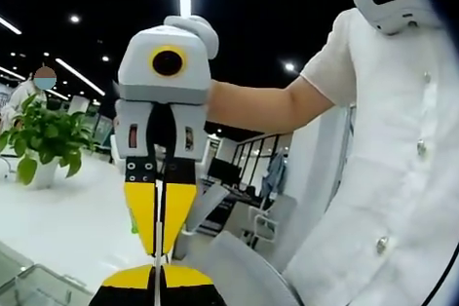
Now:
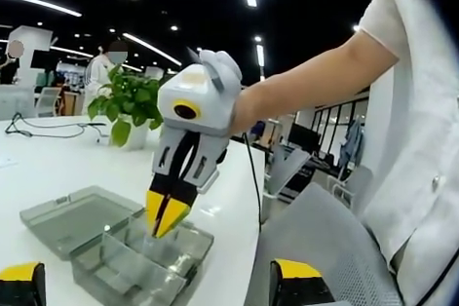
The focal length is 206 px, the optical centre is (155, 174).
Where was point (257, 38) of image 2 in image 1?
hidden
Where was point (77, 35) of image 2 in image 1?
[13, 54]
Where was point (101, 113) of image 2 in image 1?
[10, 147]
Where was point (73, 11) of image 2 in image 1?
[15, 27]
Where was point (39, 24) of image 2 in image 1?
out of view
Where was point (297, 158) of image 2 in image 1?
[217, 192]
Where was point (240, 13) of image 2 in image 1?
hidden
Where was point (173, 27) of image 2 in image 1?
[105, 58]
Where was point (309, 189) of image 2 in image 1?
[221, 238]
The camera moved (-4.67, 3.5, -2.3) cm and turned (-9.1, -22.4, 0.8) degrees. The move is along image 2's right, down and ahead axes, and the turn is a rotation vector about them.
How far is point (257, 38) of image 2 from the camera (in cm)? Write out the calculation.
Match in image 1: hidden, so can't triangulate
Depth by eye ≈ 323.5 cm
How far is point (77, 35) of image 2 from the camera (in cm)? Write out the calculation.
Match in image 1: (13, 54)
Lens distortion: too large to triangulate
Depth by eye ≈ 443.0 cm
